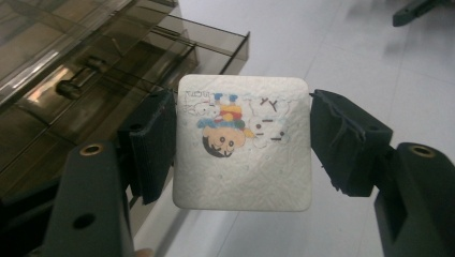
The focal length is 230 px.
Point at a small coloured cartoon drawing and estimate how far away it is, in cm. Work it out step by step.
Location: (226, 133)
Opposite edges: (203, 133), (242, 116)
Size in the image = √((242 - 203)² + (133 - 116)²) = 43 px
Physical size ≈ 1.6 cm
Distance from the camera = focal length · physical size / size in the image = 230 · 1.6 / 43 = 8.6 cm
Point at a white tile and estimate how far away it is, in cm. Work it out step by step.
Location: (362, 32)
Opposite edges: (337, 13), (406, 36)
Size in the image = √((406 - 337)² + (36 - 13)²) = 73 px
Physical size ≈ 9.0 cm
Distance from the camera = focal length · physical size / size in the image = 230 · 9.0 / 73 = 28.4 cm
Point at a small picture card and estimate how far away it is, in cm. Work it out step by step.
Location: (241, 167)
Opposite edges: (241, 209), (245, 76)
Size in the image = √((245 - 241)² + (209 - 76)²) = 133 px
Physical size ≈ 5.0 cm
Distance from the camera = focal length · physical size / size in the image = 230 · 5.0 / 133 = 8.6 cm
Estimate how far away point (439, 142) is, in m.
0.217
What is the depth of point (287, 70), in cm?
26.8
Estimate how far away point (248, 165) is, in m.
0.086
